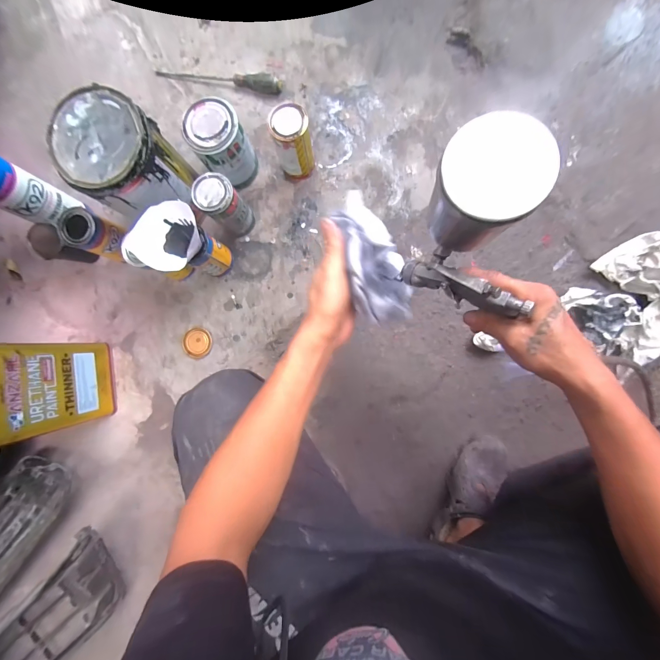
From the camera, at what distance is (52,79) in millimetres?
723

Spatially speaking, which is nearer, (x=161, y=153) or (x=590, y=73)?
(x=161, y=153)

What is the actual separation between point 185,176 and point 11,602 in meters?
0.997

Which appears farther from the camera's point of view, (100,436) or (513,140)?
(100,436)

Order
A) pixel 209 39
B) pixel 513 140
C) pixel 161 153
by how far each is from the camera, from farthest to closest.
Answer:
pixel 209 39 → pixel 161 153 → pixel 513 140

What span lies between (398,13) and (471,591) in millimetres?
1010

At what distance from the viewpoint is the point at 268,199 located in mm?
673

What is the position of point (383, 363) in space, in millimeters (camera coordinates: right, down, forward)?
(116, 72, 664)

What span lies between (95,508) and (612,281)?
3.979ft

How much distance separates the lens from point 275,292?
66.9 cm

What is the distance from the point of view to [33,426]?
0.515 meters

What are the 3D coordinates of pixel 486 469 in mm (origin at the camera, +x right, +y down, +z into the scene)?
(321, 284, 627)

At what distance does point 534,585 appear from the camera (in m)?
0.355

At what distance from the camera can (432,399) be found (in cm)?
65.8

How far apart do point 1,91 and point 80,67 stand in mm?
199

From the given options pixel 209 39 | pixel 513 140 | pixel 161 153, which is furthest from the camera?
pixel 209 39

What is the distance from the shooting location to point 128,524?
0.692m

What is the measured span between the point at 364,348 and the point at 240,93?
62.8 centimetres

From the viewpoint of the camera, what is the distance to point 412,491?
25.43 inches

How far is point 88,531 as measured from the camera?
58.9cm

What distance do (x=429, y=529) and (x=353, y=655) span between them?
0.514 m

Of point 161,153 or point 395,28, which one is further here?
point 395,28

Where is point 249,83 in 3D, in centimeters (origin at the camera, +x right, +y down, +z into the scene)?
(-17.7, -53.9, 67.2)
